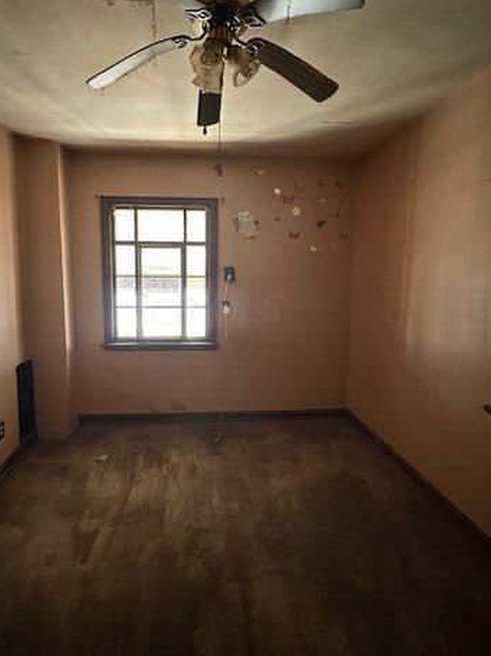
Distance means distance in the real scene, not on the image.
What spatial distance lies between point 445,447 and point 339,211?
2.14 metres

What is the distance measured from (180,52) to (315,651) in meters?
2.58

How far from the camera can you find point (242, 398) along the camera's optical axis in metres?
3.58

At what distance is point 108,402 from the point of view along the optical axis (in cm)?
338

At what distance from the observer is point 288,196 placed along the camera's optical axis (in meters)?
3.33

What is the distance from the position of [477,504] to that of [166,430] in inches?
91.3

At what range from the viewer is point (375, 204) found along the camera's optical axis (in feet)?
10.2

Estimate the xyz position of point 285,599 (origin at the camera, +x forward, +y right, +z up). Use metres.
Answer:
(1.74, 0.17, -1.23)

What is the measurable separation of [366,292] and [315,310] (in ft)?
1.61

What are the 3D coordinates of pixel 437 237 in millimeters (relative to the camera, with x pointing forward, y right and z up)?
(2388, 1209, 585)

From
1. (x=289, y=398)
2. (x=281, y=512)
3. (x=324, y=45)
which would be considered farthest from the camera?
(x=289, y=398)

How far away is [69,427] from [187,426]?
1057 mm

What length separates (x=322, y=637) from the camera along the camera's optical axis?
158 centimetres

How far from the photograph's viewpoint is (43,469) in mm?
2633

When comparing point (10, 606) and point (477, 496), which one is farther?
point (477, 496)

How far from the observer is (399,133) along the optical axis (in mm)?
2721

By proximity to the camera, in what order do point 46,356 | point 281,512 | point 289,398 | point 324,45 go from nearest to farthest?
point 324,45
point 281,512
point 46,356
point 289,398

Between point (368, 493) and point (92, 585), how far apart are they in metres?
1.75

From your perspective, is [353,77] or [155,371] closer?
[353,77]

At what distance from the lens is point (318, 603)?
5.67 feet

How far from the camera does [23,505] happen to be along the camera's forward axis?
2.23 meters

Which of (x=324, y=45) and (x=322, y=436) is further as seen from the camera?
(x=322, y=436)

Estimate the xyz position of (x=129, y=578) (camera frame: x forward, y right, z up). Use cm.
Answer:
(177, -58, -121)
